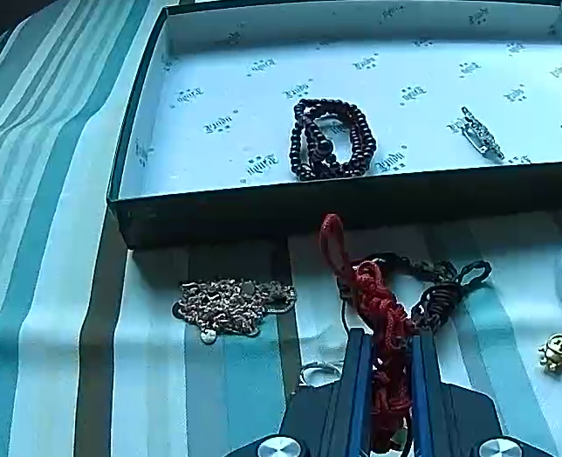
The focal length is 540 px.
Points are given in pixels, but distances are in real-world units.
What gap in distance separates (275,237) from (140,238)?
67 millimetres

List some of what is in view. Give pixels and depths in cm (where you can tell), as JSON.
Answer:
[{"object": "shallow box", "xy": [393, 198], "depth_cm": 24.9}, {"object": "pale chain", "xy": [231, 303]}, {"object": "small silver clip", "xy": [482, 133], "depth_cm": 29.5}, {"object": "dark bead bracelet", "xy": [329, 139]}, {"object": "red knotted cord charm", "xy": [384, 342]}]

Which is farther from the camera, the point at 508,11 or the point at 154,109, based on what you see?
the point at 508,11

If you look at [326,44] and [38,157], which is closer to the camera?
[38,157]

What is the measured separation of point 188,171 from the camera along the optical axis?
0.985ft

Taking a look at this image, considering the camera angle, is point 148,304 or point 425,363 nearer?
point 425,363

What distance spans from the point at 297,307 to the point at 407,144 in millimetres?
127

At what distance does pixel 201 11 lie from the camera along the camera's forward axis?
383 millimetres

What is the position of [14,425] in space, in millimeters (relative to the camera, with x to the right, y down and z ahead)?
(-121, 84, 204)

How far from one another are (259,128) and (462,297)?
0.16 m

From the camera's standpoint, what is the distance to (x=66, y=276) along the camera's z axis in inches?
10.13

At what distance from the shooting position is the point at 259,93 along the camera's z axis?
1.143 feet

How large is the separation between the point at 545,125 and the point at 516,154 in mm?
42

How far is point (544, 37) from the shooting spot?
39.6 centimetres

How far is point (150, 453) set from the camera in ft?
0.64

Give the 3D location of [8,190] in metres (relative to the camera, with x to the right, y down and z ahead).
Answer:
(-0.172, -0.022, 0.305)

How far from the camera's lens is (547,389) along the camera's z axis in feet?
0.65

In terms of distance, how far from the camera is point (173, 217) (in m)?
0.25
